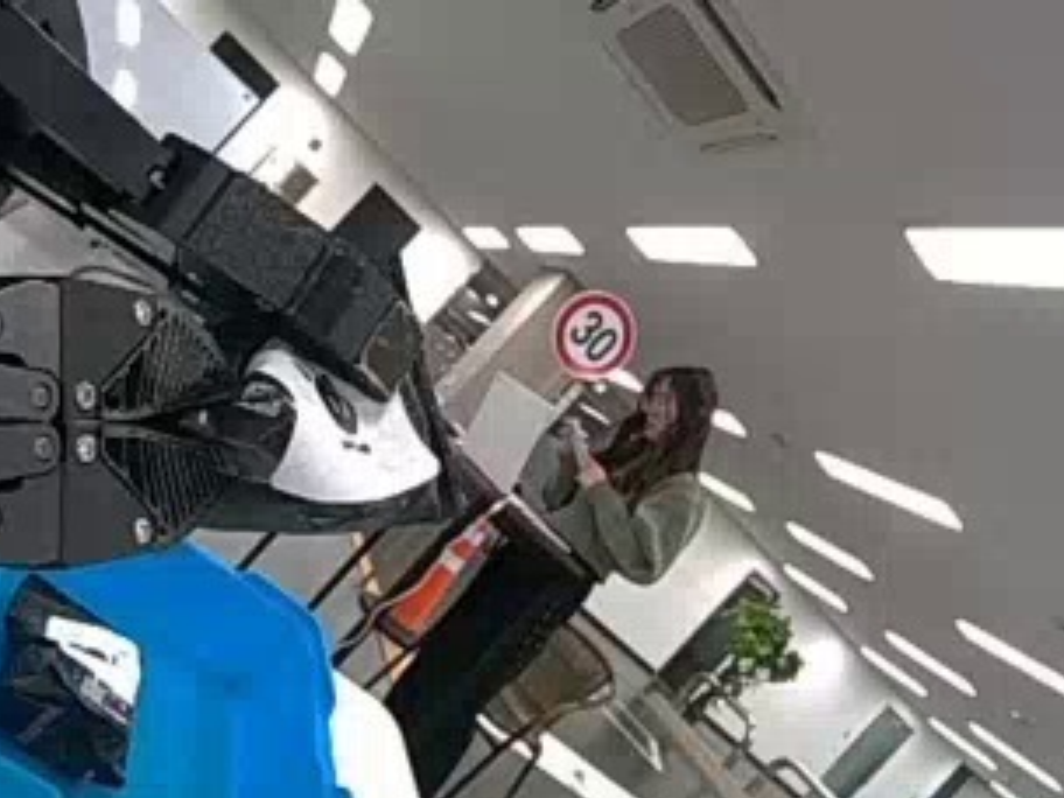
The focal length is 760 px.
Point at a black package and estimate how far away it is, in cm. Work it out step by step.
Pixel: (61, 694)
Edge pixels: (6, 664), (134, 701)
Span in pixels = √((134 − 6)² + (701 − 664)²) = 133 px
Real span ≈ 7.2 cm
Distance = focal length × real span ÷ span in pixels = 760 × 7.2 ÷ 133 = 41.1 cm
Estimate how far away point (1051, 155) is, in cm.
219.2
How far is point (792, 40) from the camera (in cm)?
259.1
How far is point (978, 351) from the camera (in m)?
3.22
